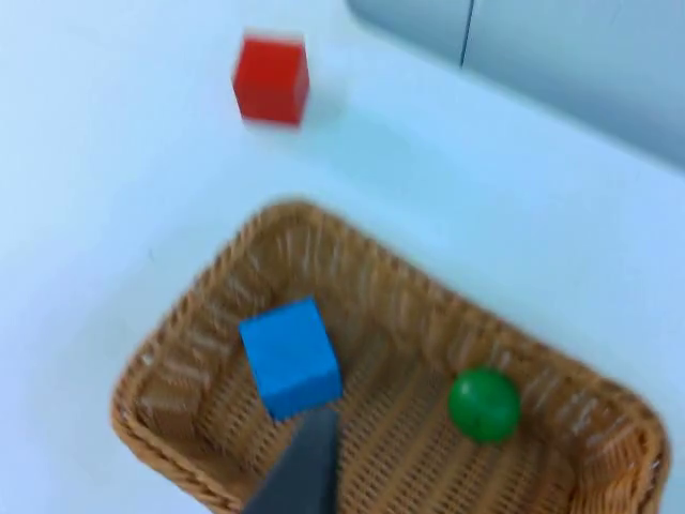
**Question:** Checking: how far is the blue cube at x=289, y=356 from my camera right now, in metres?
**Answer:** Approx. 0.390 metres

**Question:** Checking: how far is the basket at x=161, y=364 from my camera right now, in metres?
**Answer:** Approx. 0.401 metres

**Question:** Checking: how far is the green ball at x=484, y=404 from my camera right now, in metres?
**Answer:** Approx. 0.392 metres

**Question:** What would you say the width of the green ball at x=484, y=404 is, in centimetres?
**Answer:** Approx. 4.3 centimetres

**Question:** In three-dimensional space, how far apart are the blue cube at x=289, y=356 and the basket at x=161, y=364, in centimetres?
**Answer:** Approx. 8.1 centimetres

